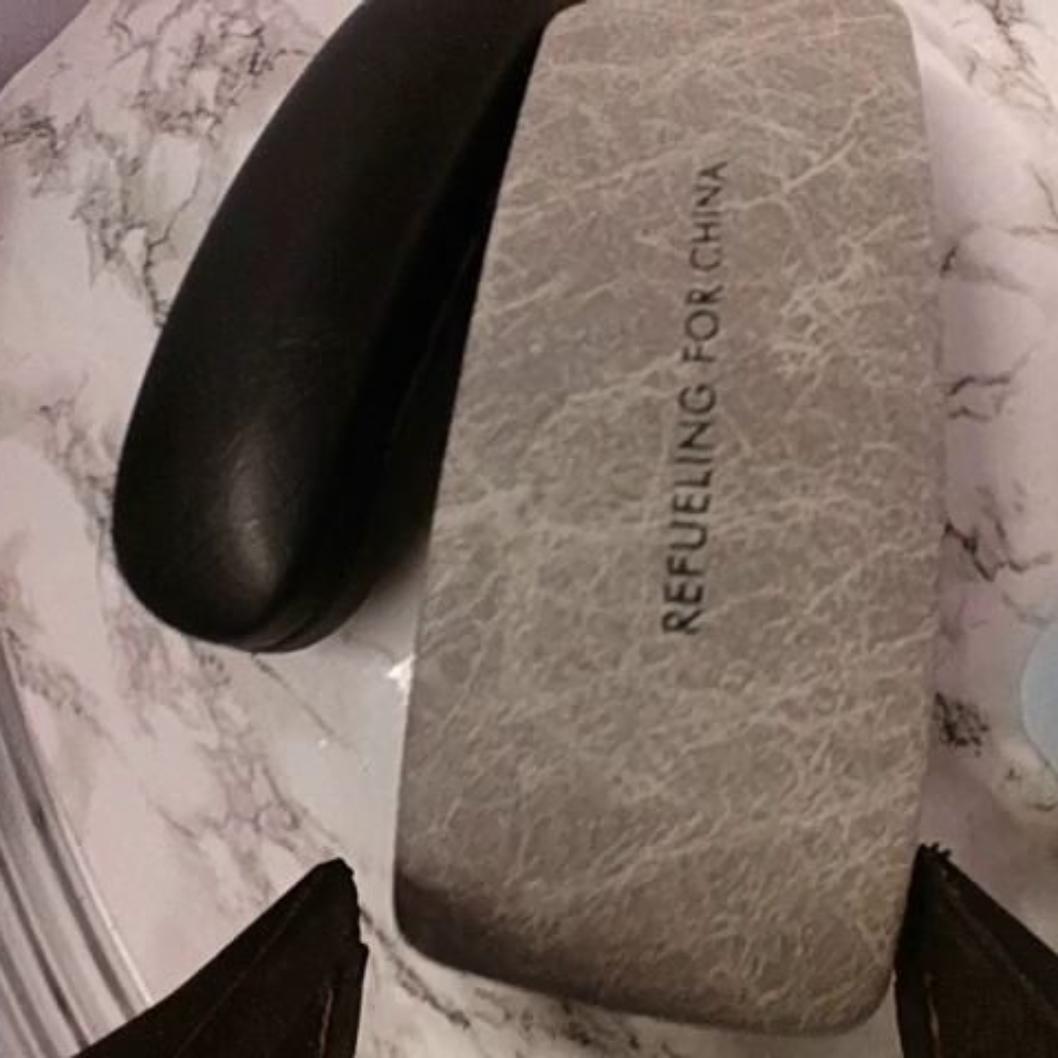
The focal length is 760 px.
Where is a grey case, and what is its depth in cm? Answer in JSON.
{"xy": [666, 748], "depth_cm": 8.5}
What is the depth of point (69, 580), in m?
0.160
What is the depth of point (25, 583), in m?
0.165
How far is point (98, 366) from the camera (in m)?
0.174
